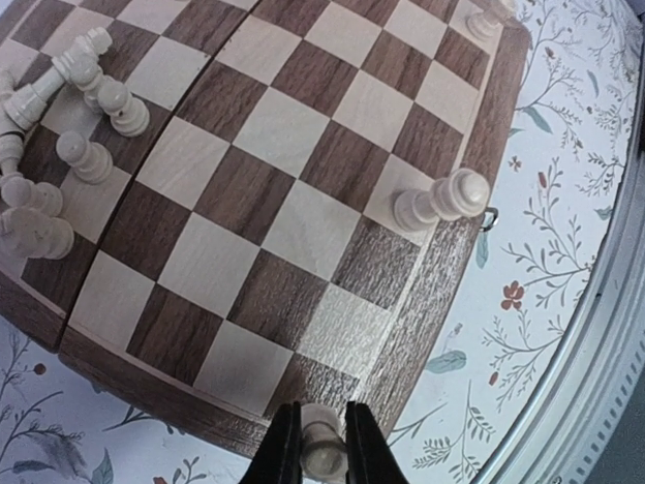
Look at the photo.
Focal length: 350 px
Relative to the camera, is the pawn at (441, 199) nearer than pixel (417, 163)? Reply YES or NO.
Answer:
YES
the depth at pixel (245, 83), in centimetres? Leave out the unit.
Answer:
13.6
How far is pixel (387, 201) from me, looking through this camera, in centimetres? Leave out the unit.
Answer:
14.5
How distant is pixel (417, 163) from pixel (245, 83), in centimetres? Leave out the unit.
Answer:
8.2
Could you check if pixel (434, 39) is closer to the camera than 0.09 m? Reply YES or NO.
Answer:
NO
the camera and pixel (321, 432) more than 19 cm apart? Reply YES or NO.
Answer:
NO
